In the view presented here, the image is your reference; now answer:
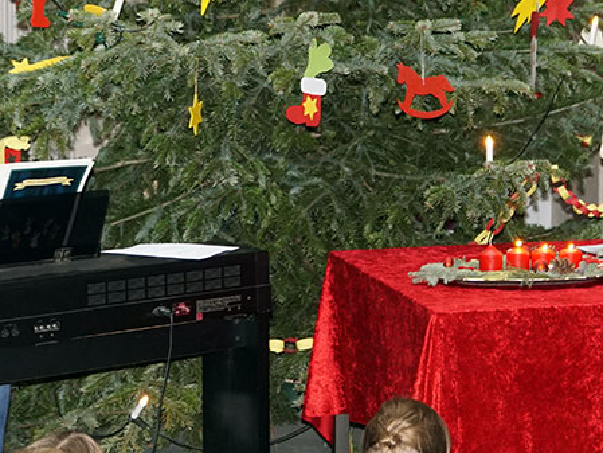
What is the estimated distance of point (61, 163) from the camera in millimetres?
4248

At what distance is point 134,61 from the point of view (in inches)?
194

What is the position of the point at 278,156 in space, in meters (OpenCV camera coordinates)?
(-0.08, -0.24, 5.48)

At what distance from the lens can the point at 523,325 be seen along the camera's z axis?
400 cm

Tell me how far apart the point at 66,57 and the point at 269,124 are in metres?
0.77

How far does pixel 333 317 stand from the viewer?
477 cm

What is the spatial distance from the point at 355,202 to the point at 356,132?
245 mm

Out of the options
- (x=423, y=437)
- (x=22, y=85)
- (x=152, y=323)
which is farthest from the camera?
(x=22, y=85)

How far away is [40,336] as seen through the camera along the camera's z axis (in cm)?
424

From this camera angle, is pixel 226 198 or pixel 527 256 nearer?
pixel 527 256

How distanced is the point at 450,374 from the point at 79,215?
3.71ft

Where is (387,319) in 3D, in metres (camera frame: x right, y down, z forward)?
(0.23, 0.24, 4.31)

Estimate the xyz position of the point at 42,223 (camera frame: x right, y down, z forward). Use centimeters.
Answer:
(-68, -1, 433)

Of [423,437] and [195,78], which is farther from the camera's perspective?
[195,78]

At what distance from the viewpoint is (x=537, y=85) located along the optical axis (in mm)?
5457

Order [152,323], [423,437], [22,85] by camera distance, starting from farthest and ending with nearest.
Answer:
[22,85], [152,323], [423,437]

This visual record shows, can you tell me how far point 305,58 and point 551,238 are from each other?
3.81 feet

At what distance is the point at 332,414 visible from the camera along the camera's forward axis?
188 inches

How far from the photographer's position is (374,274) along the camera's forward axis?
4449 mm

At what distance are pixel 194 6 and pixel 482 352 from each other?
200cm

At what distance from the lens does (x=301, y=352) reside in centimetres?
564

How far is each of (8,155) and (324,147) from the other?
43.4 inches
